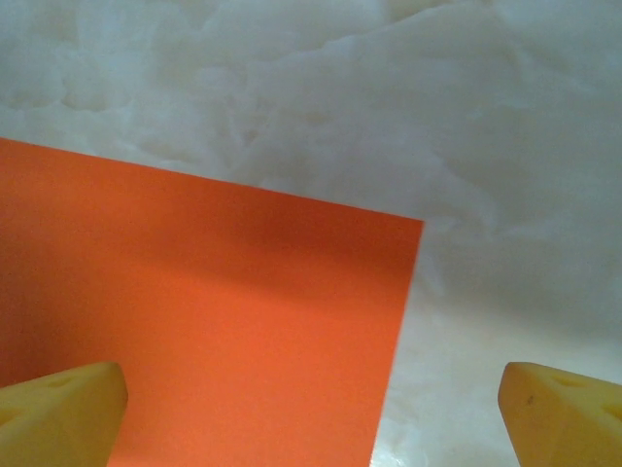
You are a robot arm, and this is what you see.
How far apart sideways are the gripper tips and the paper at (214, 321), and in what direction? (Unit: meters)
0.04 meters left
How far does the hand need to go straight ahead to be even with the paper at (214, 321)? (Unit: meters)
Roughly 0.04 meters
